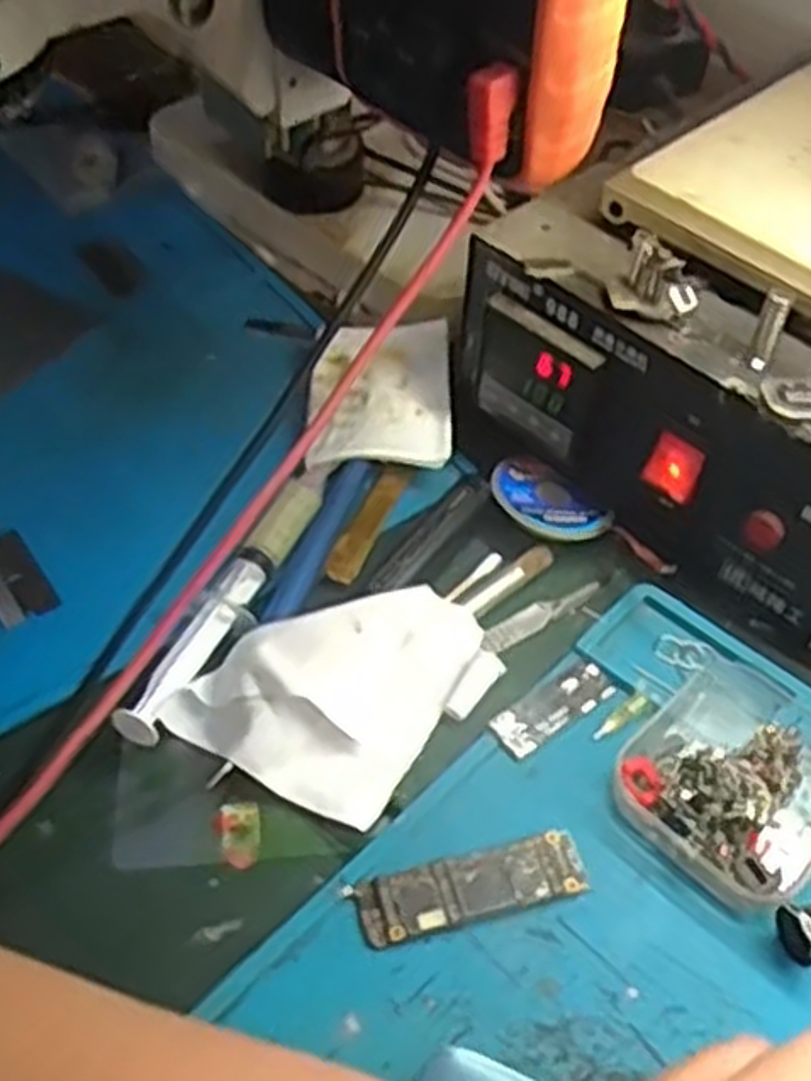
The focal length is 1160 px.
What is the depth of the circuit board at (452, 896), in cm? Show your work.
Edges: (356, 918), (580, 855)
True size ≈ 6.5 cm
Apparent size = √((580 − 356)² + (918 − 855)²) = 233 px
Depth = focal length × true size / apparent size = 1160 × 6.5 / 233 = 32.4 cm
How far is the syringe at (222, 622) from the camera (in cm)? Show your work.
Edges: (327, 471), (125, 740)
True size ≈ 11.0 cm
Apparent size = √((327 − 125)² + (740 − 471)²) = 336 px
Depth = focal length × true size / apparent size = 1160 × 11.0 / 336 = 38.0 cm
